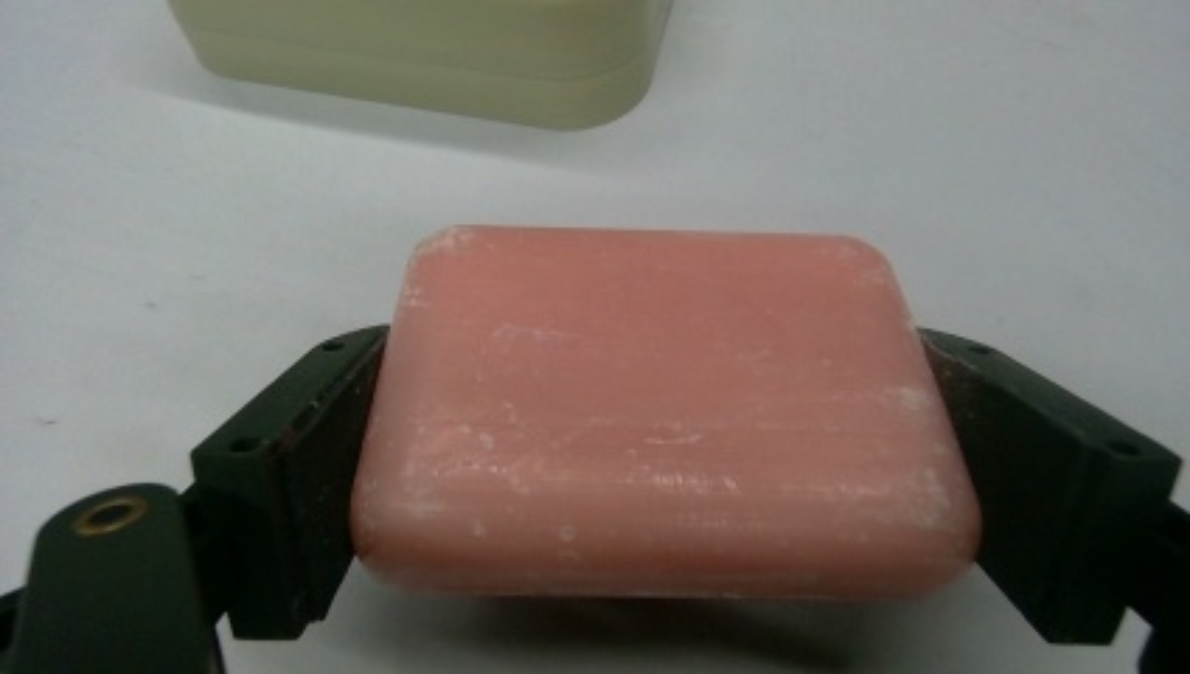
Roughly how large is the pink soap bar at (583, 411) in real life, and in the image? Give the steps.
Physical size ≈ 6.9 cm
Edges: (375, 409), (945, 415)
Apparent size = √((945 - 375)² + (415 - 409)²) = 570 px
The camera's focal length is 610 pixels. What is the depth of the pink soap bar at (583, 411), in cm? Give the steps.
Depth = focal length × physical size / apparent size = 610 × 6.9 / 570 = 7.4 cm
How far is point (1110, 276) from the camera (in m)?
0.123
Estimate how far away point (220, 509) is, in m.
0.063
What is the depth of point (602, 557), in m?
0.065
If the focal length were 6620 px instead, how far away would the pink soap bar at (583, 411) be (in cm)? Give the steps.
Depth = focal length × physical size / apparent size = 6620 × 6.9 / 570 = 80.1 cm
